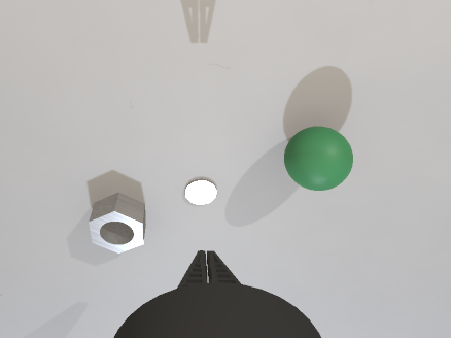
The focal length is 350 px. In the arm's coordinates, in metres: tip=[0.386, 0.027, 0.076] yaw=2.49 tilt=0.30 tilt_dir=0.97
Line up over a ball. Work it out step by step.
Ball: at (318, 158)
Where the gripper would land: (200, 165)
Error right in the image ≈ 0.065 m
Error up in the image ≈ 0.032 m
Image right, in the arm's axes = (cos(yaw), sin(yaw)) = (cos(2.49), sin(2.49)) = (-0.795, 0.606)
Image up, in the arm's axes = (-sin(yaw), cos(yaw)) = (-0.606, -0.795)
Move = error right · image right + error up · image up = 0.065 · (-0.795, 0.606) + 0.032 · (-0.606, -0.795) = (-0.071, 0.014) m
Goal = tip + move = (0.386, 0.027) + (-0.071, 0.014) = (0.315, 0.041) m
Length of the move = √((-0.071)² + 0.014²) = 0.072 m
Lined up before moving (within 0.02 m)? 0.072 ≥ 0.02, so no
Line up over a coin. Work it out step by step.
Coin: at (201, 192)
Where the gripper would land: (200, 165)
Error right in the image ≈ 0.001 m
Error up in the image ≈ -0.023 m
Image right, in the arm's axes = (cos(yaw), sin(yaw)) = (cos(2.49), sin(2.49)) = (-0.795, 0.606)
Image up, in the arm's axes = (-sin(yaw), cos(yaw)) = (-0.606, -0.795)
Move = error right · image right + error up · image up = 0.001 · (-0.795, 0.606) + (-0.023) · (-0.606, -0.795) = (0.013, 0.019) m
Goal = tip + move = (0.386, 0.027) + (0.013, 0.019) = (0.399, 0.046) m
Length of the move = √(0.013² + 0.019²) = 0.023 m
Lined up before moving (within 0.02 m)? 0.023 ≥ 0.02, so no
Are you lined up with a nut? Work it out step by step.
Nut: at (116, 232)
Where the gripper would land: (200, 165)
Error right in the image ≈ -0.064 m
Error up in the image ≈ -0.059 m
Image right, in the arm's axes = (cos(yaw), sin(yaw)) = (cos(2.49), sin(2.49)) = (-0.795, 0.606)
Image up, in the arm's axes = (-sin(yaw), cos(yaw)) = (-0.606, -0.795)
Move = error right · image right + error up · image up = -0.064 · (-0.795, 0.606) + (-0.059) · (-0.606, -0.795) = (0.087, 0.008) m
Goal = tip + move = (0.386, 0.027) + (0.087, 0.008) = (0.473, 0.035) m
Length of the move = √(0.087² + 0.008²) = 0.087 m
Lined up (within 0.02 m)? 0.087 ≥ 0.02, so no
